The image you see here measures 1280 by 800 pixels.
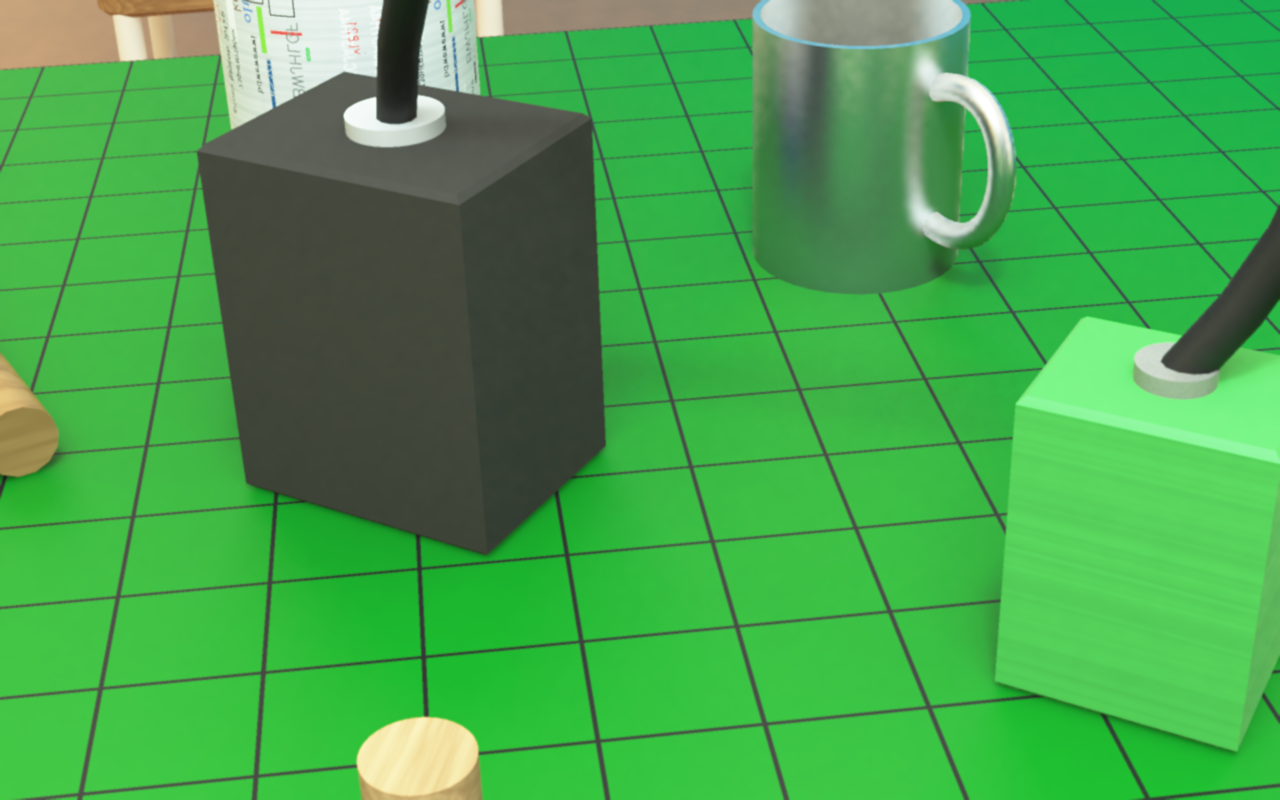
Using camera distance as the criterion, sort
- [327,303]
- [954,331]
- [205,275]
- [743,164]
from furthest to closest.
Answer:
1. [743,164]
2. [205,275]
3. [954,331]
4. [327,303]

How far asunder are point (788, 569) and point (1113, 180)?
327mm

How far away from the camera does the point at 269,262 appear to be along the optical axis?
581 millimetres

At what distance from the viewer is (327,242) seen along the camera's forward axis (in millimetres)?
566

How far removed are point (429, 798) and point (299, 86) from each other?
0.337 metres

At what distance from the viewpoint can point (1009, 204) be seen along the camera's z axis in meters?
0.705

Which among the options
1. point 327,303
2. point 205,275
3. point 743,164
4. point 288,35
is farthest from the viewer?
point 743,164

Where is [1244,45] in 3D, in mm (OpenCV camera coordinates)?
(301, -177, 974)

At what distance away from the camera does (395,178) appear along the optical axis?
547 mm

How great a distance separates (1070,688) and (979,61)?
511 millimetres

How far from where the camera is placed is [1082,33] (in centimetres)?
99.7

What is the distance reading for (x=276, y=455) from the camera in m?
0.618

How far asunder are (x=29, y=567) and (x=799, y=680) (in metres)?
0.239

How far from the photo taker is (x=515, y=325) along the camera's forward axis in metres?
0.576

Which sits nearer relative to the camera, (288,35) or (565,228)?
(565,228)

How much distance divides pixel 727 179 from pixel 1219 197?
206 millimetres

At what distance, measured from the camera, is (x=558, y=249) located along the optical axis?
0.589m

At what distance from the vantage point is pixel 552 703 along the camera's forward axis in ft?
1.739

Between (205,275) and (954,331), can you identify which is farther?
(205,275)

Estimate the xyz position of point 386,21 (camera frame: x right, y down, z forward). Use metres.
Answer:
(-0.069, -0.103, 0.534)

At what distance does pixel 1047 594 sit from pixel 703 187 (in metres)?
0.366

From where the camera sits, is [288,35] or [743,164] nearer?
[288,35]

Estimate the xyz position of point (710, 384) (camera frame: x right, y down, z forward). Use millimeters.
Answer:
(25, -5, 684)
